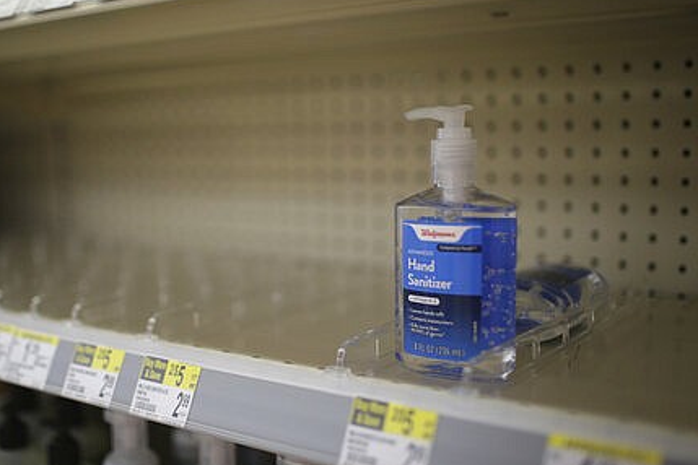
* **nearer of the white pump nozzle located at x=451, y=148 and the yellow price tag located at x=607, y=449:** the yellow price tag
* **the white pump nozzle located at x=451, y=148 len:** 5.5 cm
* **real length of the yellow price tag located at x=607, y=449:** 5.6 cm
